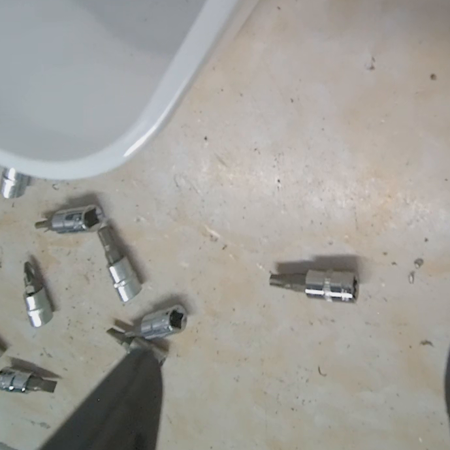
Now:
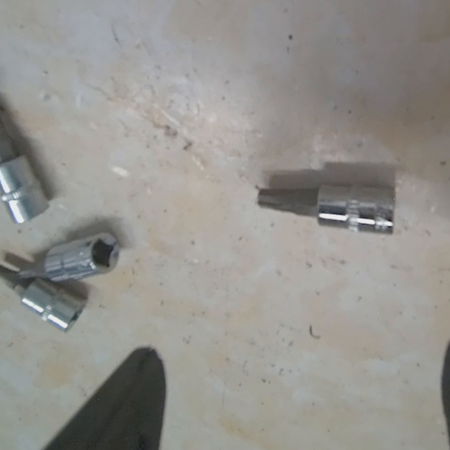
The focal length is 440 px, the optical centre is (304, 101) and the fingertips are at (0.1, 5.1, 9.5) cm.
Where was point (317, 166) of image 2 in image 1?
[306, 257]
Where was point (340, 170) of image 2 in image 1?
[322, 260]
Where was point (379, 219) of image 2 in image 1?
[343, 293]
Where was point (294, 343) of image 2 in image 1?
[309, 380]
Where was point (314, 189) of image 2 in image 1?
[304, 273]
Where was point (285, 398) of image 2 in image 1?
[309, 423]
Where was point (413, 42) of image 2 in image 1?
[352, 182]
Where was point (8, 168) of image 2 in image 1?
[117, 266]
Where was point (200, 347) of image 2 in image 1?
[246, 384]
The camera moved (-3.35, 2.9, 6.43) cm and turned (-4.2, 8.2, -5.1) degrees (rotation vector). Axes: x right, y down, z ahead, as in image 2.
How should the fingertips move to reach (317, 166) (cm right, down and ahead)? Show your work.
Match in image 1: (306, 257)
Lens distortion: small
Without the rotation = (306, 257) rotated by (4.2, -8.2, 5.1) degrees = (231, 220)
Parallax in x = 231 − 317 = -86 px
Pixels from centre = 231 − 304 = -73 px
Depth = (focal length × move right − pixels from centre × move ahead) / parallax = (440 × (-3.35) − (-73) × 6.43) / (-86) = (-1474 − (-469.39)) / (-86) = -1004.61 / (-86) = 11.7 cm
Right of the camera = (x − centre x) × depth / focal length = (317 − 304) × 11.7 / 440 = 0.3 cm
Down from the camera = (y − centre y) × depth / focal length = (166 − 101) × 11.7 / 440 = 1.7 cm
Offset = (right, down, depth) − fingertips = (0.3, 1.7, 11.7) − (0.1, 5.1, 9.5) = (0.2, -3.4, 2.2) cm
Is that point where the fingertips would close? no
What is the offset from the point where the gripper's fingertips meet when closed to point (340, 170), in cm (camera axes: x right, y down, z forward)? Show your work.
Match in image 1: (322, 260)
Lens distortion: small
Without the rotation = (322, 260) rotated by (4.2, -8.2, 5.1) degrees = (247, 223)
Parallax in x = 247 − 340 = -93 px
Pixels from centre = 247 − 304 = -57 px
Depth = (focal length × move right − pixels from centre × move ahead) / parallax = (440 × (-3.35) − (-57) × 6.43) / (-93) = (-1474 − (-366.51)) / (-93) = -1107.49 / (-93) = 11.9 cm
Right of the camera ≈ 1.0 cm
Down from the camera ≈ 1.7 cm
Offset = (right, down, depth) − fingertips = (1.0, 1.7, 11.9) − (0.1, 5.1, 9.5) = (0.9, -3.4, 2.4) cm
Is that point where the fingertips would close? no
